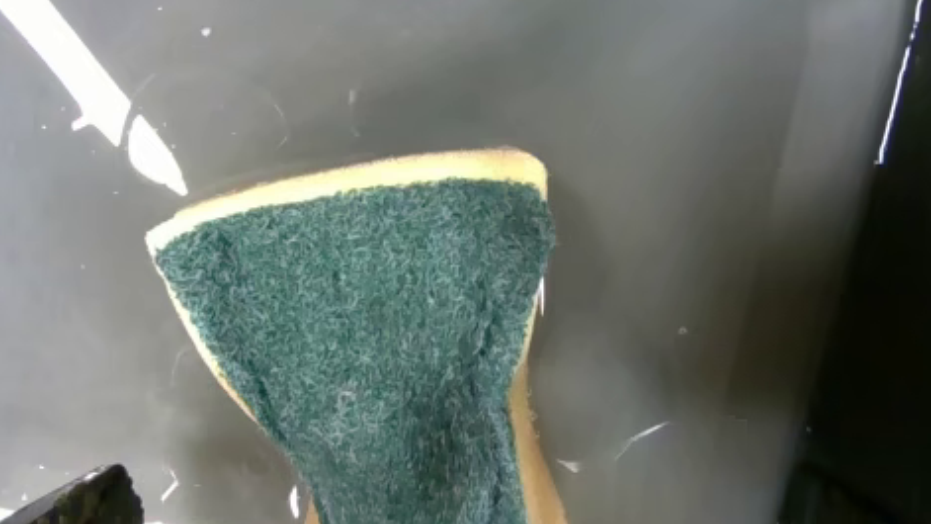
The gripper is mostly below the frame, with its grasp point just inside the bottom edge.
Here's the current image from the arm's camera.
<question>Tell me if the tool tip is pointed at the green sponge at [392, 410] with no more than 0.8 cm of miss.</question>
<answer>Nope</answer>
